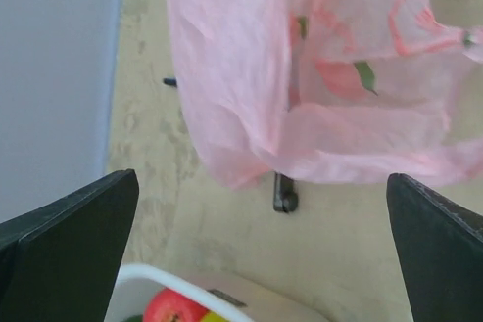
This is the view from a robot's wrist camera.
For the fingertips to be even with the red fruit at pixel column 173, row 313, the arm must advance 4.4 centimeters.
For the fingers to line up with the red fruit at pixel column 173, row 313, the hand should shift 9.8 centimeters left.
